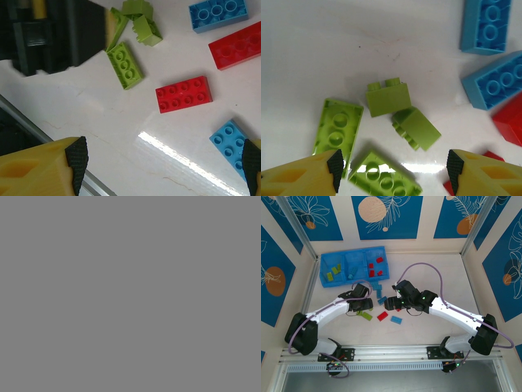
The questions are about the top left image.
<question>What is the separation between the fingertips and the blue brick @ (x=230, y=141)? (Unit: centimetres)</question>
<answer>Close to 16.3 centimetres.</answer>
